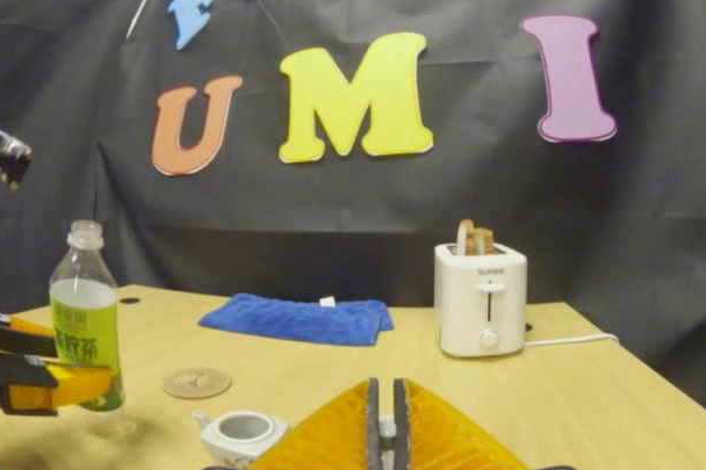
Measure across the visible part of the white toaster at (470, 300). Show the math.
Actual span ≈ 12.9 cm
Edges: (434, 300), (525, 300)
Span in pixels = 525 − 434 = 91 px
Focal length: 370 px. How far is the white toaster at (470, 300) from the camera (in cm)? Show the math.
Depth = focal length × actual span / span in pixels = 370 × 12.9 / 91 = 52.5 cm
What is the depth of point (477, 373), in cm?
43.8
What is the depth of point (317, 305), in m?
0.736
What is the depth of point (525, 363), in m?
0.448
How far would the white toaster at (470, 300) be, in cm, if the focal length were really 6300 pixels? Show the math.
Depth = focal length × actual span / span in pixels = 6300 × 12.9 / 91 = 893.1 cm
